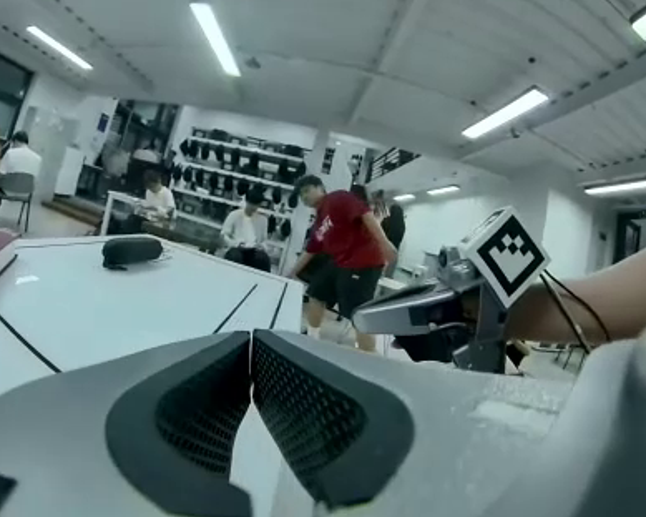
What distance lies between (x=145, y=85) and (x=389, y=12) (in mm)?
4132

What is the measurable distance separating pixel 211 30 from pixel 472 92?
290.5 cm

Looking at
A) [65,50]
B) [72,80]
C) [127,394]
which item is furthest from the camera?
[72,80]

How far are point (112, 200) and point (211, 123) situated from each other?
2.446 m

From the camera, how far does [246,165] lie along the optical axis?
3276mm

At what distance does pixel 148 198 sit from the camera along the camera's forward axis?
2.102 m

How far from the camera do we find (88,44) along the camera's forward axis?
1575mm

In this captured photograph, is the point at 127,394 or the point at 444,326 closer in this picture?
the point at 127,394

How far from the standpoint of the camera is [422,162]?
5.289 m

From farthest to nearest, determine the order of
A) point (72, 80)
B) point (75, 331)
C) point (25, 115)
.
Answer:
point (72, 80), point (25, 115), point (75, 331)

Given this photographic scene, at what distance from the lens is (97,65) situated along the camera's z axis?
2222 millimetres

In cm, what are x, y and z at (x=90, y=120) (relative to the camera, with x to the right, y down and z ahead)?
(-469.9, -270.4, 316.6)

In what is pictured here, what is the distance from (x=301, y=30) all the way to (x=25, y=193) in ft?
11.796

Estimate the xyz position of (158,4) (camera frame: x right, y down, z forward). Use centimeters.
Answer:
(-151.8, -255.6, 132.9)

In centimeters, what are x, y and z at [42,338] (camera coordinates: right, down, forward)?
(-28.8, 11.0, 16.7)

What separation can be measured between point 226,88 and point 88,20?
2.336 m

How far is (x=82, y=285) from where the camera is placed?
301mm

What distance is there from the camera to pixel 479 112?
280.3 cm

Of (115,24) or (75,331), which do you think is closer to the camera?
(75,331)

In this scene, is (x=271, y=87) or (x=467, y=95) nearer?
(x=467, y=95)

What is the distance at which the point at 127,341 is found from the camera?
249 millimetres

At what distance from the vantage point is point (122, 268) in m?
0.432

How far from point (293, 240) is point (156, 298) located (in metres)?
3.404
